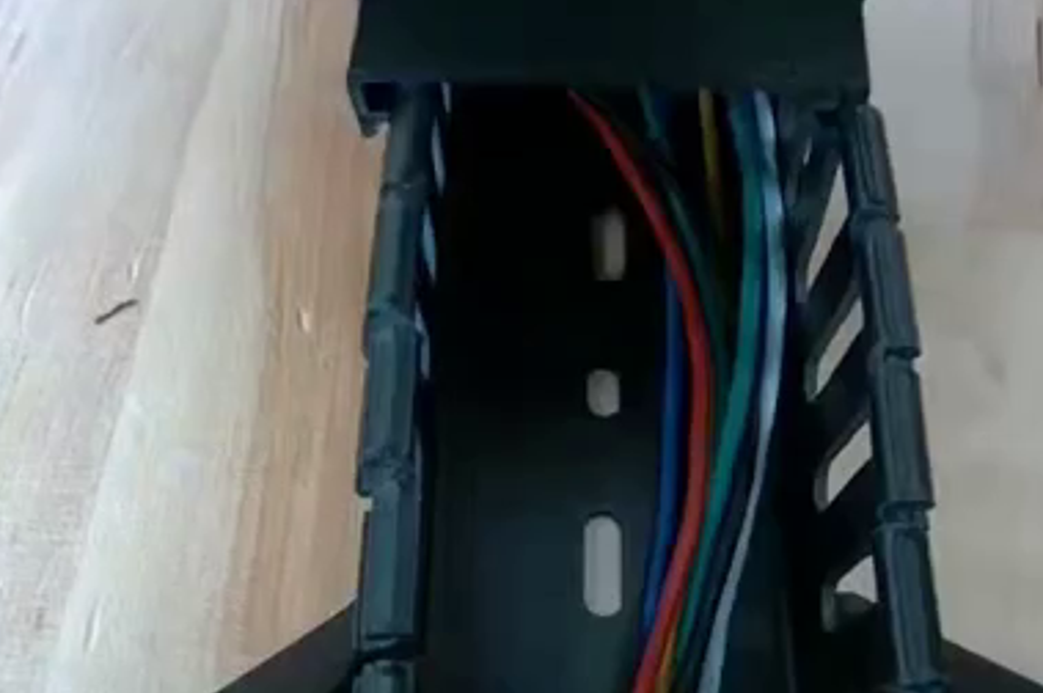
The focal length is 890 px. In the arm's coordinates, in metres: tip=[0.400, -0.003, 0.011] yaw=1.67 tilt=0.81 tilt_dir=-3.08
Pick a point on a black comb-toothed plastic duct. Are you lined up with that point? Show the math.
Black comb-toothed plastic duct: pixel (604, 567)
Spot straight below the gripper: (613, 630)
Offset right in the picture ≈ -0.001 m
Offset up in the picture ≈ 0.007 m
Picture right, in the arm's axes = (cos(yaw), sin(yaw)) = (cos(1.67), sin(1.67)) = (-0.099, 0.995)
Picture up, in the arm's axes = (-sin(yaw), cos(yaw)) = (-0.995, -0.099)
Move = offset right * picture right + offset up * picture up = -0.001 * (-0.099, 0.995) + 0.007 * (-0.995, -0.099) = (-0.007, -0.002) m
New position = tip + move = (0.400, -0.003) + (-0.007, -0.002) = (0.393, -0.005) m
Distance to move = sqrt((-0.007)^2 + (-0.002)^2) = 0.007 m
Lined up (within 0.02 m)? 0.007 < 0.02, so yes
